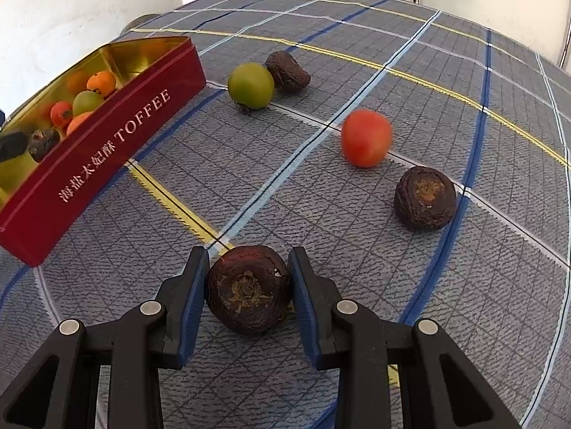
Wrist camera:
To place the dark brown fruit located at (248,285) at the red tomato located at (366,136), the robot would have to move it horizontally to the right in the image.
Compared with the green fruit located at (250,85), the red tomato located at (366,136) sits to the right in the photo.
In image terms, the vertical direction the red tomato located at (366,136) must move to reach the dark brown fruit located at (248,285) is down.
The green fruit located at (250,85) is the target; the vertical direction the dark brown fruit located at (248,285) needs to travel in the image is up.
